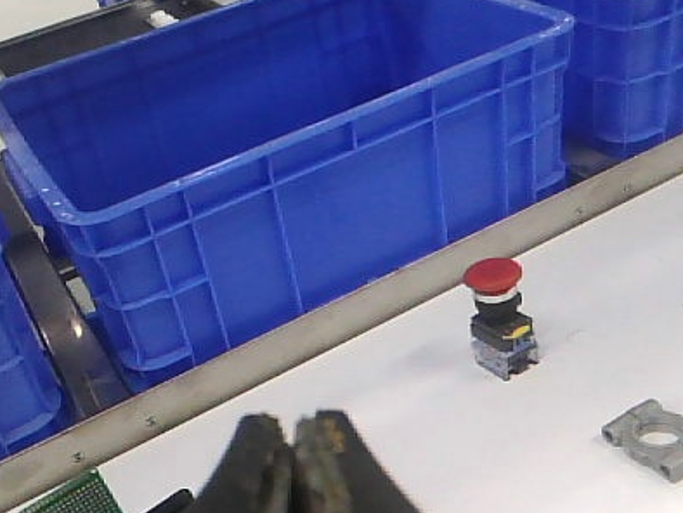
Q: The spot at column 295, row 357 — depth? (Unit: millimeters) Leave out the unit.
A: 657
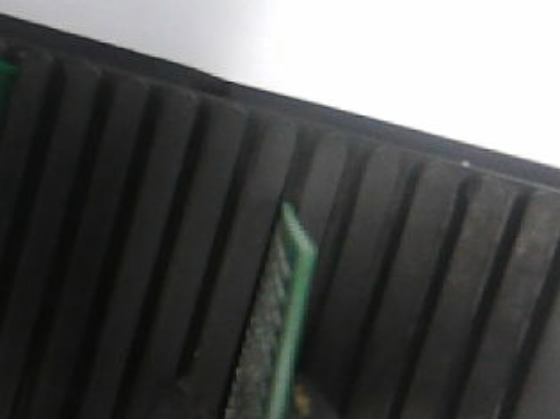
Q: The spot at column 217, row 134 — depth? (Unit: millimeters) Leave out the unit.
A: 159
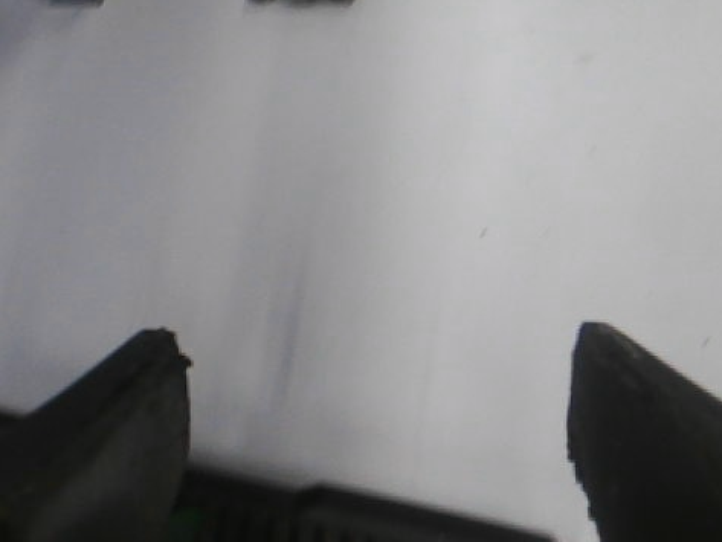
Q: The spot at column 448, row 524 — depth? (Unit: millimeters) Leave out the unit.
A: 297
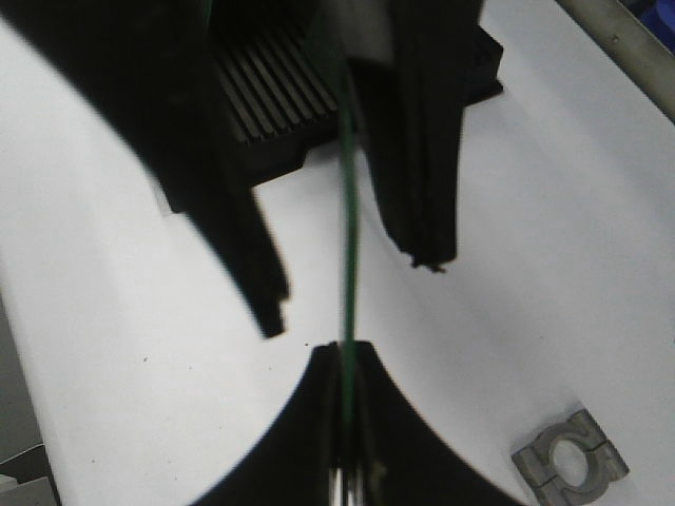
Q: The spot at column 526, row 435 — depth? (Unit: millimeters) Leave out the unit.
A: 293
